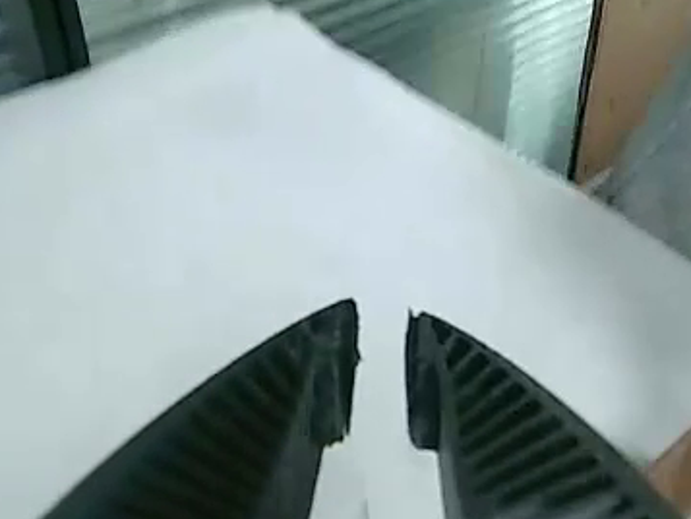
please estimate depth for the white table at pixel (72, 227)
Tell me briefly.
20.8 inches.
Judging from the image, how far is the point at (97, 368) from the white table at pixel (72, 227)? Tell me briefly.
roughly 4.3 inches
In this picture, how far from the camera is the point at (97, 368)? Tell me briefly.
Depth: 17.9 inches.
